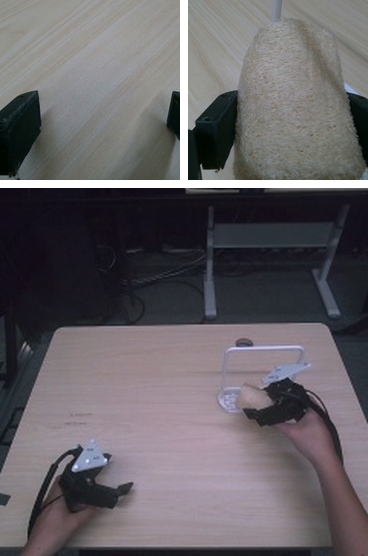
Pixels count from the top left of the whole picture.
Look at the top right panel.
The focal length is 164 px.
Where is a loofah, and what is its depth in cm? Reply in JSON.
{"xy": [291, 108], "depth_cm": 7.2}
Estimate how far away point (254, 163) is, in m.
0.065
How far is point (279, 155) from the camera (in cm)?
6.4
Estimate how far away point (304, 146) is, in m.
0.065
